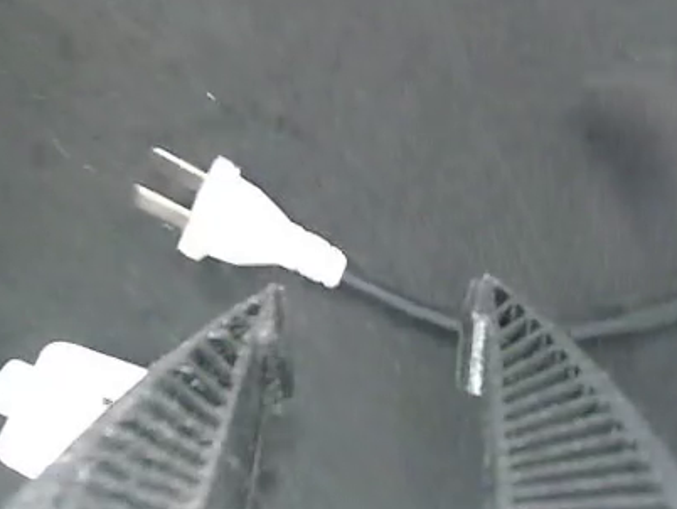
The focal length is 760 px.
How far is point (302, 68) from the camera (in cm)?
21.0
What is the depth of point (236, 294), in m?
0.193
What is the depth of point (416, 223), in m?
0.205
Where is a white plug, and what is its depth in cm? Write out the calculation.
Position in the image: (236, 226)
Endpoints: (213, 256), (265, 192)
Apparent size = √((265 − 213)² + (256 − 192)²) = 82 px
True size ≈ 2.1 cm
Distance = focal length × true size / apparent size = 760 × 2.1 / 82 = 19.5 cm
